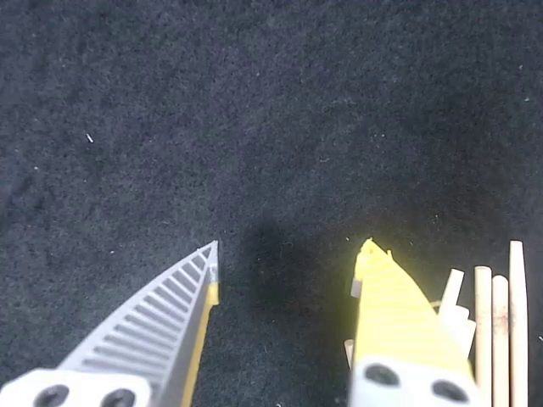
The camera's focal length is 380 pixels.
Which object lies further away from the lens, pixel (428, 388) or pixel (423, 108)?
pixel (423, 108)
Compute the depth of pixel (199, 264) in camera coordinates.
11.5 centimetres
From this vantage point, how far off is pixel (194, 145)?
14.0 centimetres
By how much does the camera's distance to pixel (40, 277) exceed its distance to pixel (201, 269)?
2.6 centimetres
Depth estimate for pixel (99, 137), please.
13.8 centimetres
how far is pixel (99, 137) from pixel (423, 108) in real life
11.9 centimetres
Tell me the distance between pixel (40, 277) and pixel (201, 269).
6.8 centimetres
